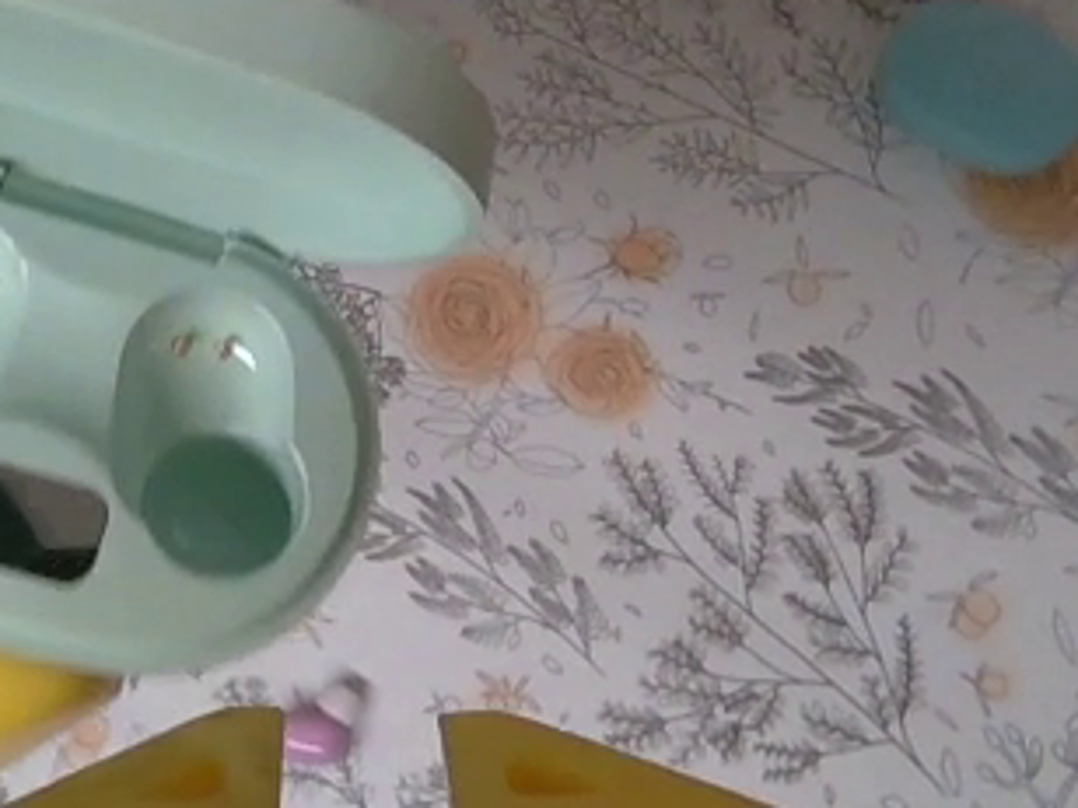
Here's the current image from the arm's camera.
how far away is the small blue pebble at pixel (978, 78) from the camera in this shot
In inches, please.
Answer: Roughly 15.3 inches.
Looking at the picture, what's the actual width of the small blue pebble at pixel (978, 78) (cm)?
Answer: Roughly 5.8 centimeters.
